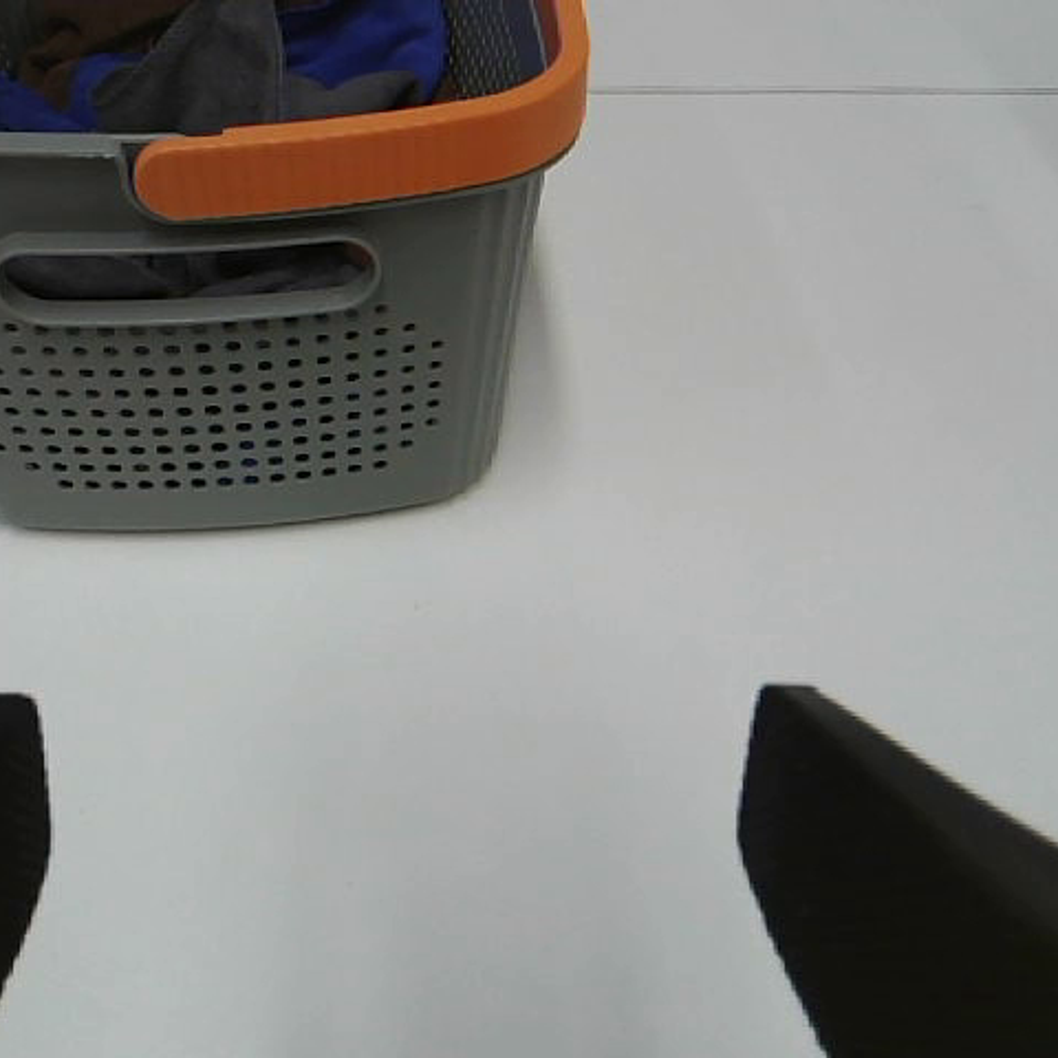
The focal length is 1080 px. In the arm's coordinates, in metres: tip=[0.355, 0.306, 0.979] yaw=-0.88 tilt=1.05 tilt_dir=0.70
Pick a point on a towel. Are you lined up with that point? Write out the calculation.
Towel: at (210, 76)
Where the gripper would land if lowered vertically: below the picture
Gap right in the picture ≈ -0.073 m
Gap up in the picture ≈ 0.362 m
Picture right, in the arm's axes = (cos(yaw), sin(yaw)) = (cos(-0.88), sin(-0.88)) = (0.637, -0.771)
Picture up, in the arm's axes = (-sin(yaw), cos(yaw)) = (0.771, 0.637)
Move = gap right × picture right + gap up × picture up = -0.073 × (0.637, -0.771) + 0.362 × (0.771, 0.637) = (0.233, 0.287) m
Goal = tip + move = (0.355, 0.306) + (0.233, 0.287) = (0.588, 0.593) m
Length of the move = √(0.233² + 0.287²) = 0.370 m
Lined up (within 0.02 m)? 0.370 ≥ 0.02, so no
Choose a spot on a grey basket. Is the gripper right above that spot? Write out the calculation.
Grey basket: at (245, 422)
Where the gripper would land if lowered vertically: below the picture
Gap right in the picture ≈ -0.052 m
Gap up in the picture ≈ 0.221 m
Picture right, in the arm's axes = (cos(yaw), sin(yaw)) = (cos(-0.88), sin(-0.88)) = (0.637, -0.771)
Picture up, in the arm's axes = (-sin(yaw), cos(yaw)) = (0.771, 0.637)
Move = gap right × picture right + gap up × picture up = -0.052 × (0.637, -0.771) + 0.221 × (0.771, 0.637) = (0.137, 0.181) m
Goal = tip + move = (0.355, 0.306) + (0.137, 0.181) = (0.492, 0.487) m
Length of the move = √(0.137² + 0.181²) = 0.227 m
Lined up (within 0.02 m)? 0.227 ≥ 0.02, so no
